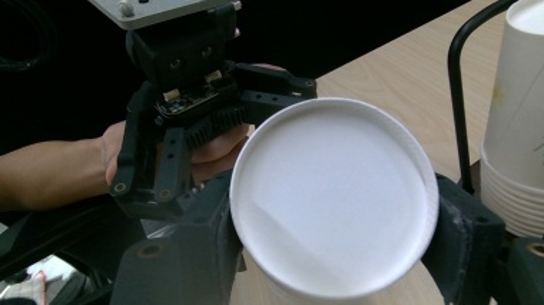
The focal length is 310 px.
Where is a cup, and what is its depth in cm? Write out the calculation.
Position in the image: (332, 195)
Edges: (288, 107), (380, 290)
Apparent span = √((380 − 288)² + (290 − 107)²) = 205 px
Actual span ≈ 5.1 cm
Distance from the camera = focal length × actual span / apparent span = 310 × 5.1 / 205 = 7.7 cm
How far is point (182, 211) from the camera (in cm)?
14.7
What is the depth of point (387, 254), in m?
0.076
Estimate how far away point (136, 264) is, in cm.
6.2
